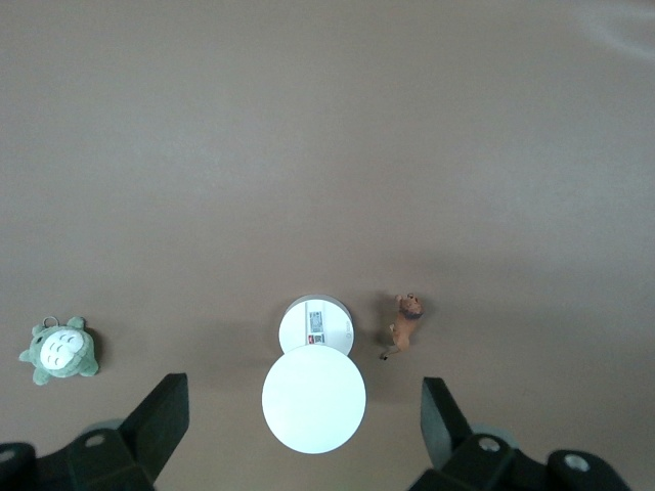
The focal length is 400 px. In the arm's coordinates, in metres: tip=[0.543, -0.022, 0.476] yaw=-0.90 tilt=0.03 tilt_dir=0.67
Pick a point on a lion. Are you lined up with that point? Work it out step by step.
Lion: at (410, 309)
Going straight down, the gripper lands at: (325, 271)
Gap right in the image ≈ 0.128 m
Gap up in the image ≈ -0.052 m
Image right, in the arm's axes = (cos(yaw), sin(yaw)) = (cos(-0.90), sin(-0.90)) = (0.622, -0.783)
Image up, in the arm's axes = (-sin(yaw), cos(yaw)) = (0.783, 0.622)
Move = gap right * image right + gap up * image up = 0.128 * (0.622, -0.783) + (-0.052) * (0.783, 0.622) = (0.039, -0.133) m
Target = tip + move = (0.543, -0.022) + (0.039, -0.133) = (0.582, -0.155) m
Distance to move = sqrt(0.039^2 + (-0.133)^2) = 0.139 m
Lined up (within 0.02 m)? 0.139 >= 0.02, so no
